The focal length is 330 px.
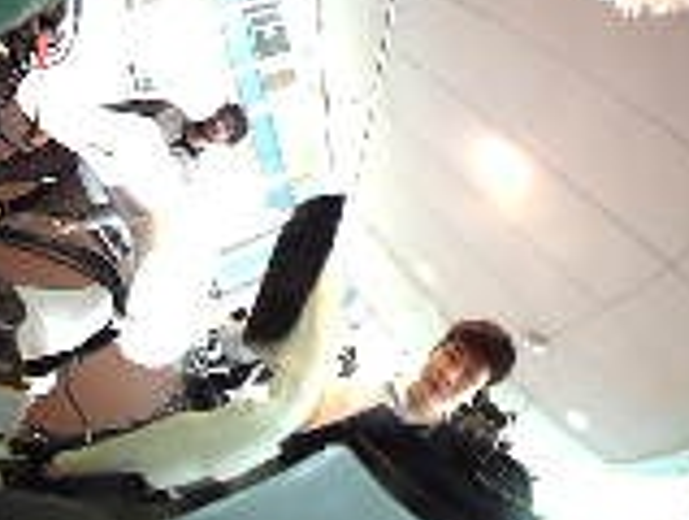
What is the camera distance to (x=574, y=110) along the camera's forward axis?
1.354 m

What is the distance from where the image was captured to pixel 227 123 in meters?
1.333

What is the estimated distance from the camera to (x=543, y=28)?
1163 millimetres

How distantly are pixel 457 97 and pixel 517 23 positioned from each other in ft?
2.160

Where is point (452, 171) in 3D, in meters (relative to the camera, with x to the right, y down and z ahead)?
(0.772, -0.571, 2.306)

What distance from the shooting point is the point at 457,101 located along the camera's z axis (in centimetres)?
188.6

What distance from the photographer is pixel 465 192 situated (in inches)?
91.59

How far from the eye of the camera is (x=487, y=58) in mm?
1511

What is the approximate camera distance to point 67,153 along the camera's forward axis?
1.172 m

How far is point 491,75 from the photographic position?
1.567 metres

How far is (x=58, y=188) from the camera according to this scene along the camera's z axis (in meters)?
1.230

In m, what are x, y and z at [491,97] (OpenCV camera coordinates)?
(0.874, -0.829, 1.669)

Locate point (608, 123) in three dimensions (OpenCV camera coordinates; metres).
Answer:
(1.265, -0.443, 1.263)
